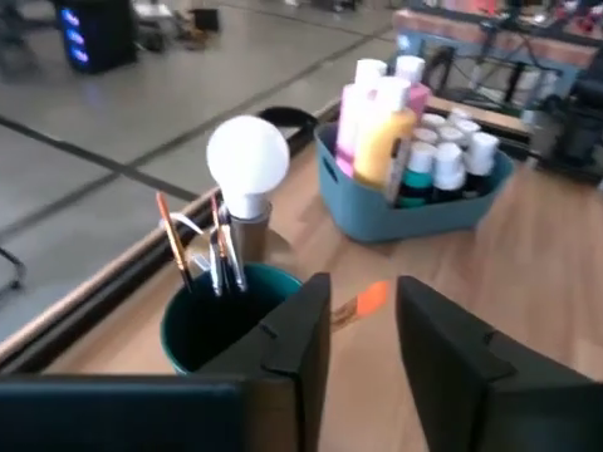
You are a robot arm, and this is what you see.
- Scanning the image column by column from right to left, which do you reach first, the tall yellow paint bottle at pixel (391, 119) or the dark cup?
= the tall yellow paint bottle
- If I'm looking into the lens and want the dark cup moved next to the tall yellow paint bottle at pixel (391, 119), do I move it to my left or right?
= left
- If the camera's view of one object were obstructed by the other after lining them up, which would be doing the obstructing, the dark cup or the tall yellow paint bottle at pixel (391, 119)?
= the dark cup
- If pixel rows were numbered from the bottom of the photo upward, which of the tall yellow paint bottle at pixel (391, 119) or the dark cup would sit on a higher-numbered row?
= the tall yellow paint bottle
